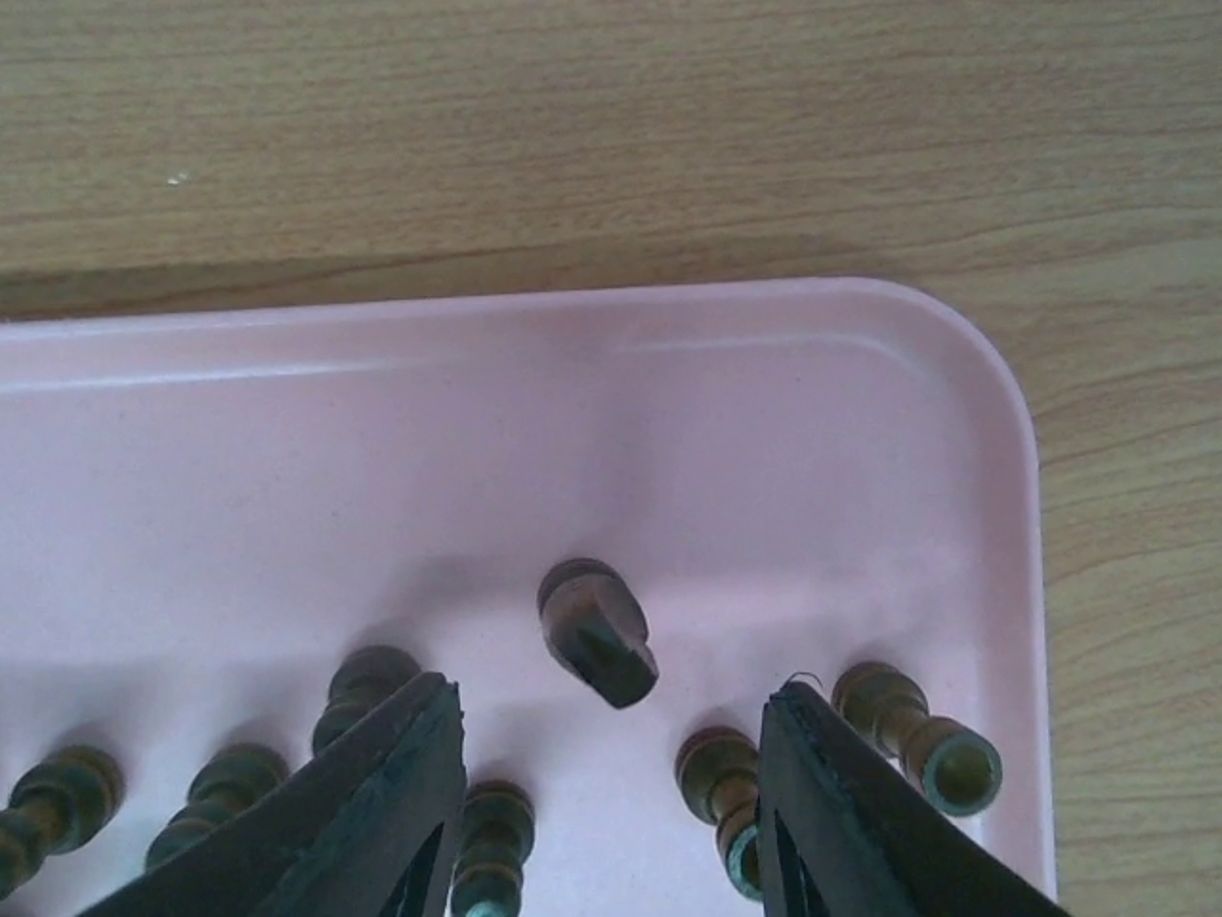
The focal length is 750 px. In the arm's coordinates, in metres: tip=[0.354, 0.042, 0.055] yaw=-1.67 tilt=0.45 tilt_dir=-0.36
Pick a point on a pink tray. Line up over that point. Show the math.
Pink tray: at (252, 495)
Spot straight below the gripper: (612, 699)
Error right in the picture ~ -0.060 m
Error up in the picture ~ 0.026 m
Picture right, in the arm's axes = (cos(yaw), sin(yaw)) = (cos(-1.67), sin(-1.67)) = (-0.099, -0.995)
Picture up, in the arm's axes = (-sin(yaw), cos(yaw)) = (0.995, -0.099)
Move = error right * picture right + error up * picture up = -0.060 * (-0.099, -0.995) + 0.026 * (0.995, -0.099) = (0.032, 0.057) m
Target = tip + move = (0.354, 0.042) + (0.032, 0.057) = (0.386, 0.099) m
Length of the move = sqrt(0.032**2 + 0.057**2) = 0.065 m
Lined up already (within 0.02 m)? 0.065 >= 0.02, so no
